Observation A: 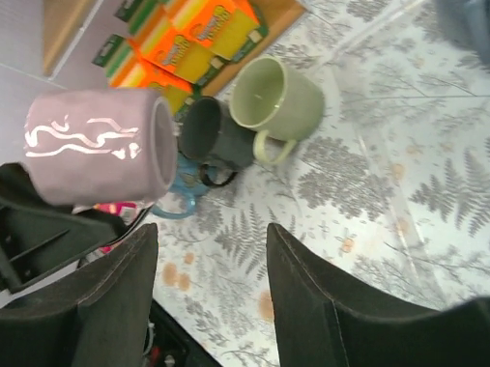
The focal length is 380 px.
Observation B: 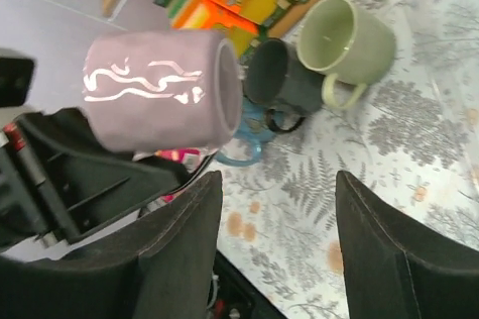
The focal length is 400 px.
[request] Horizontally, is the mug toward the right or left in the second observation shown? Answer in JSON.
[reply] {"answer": "left"}
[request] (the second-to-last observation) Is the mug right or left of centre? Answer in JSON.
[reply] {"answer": "left"}
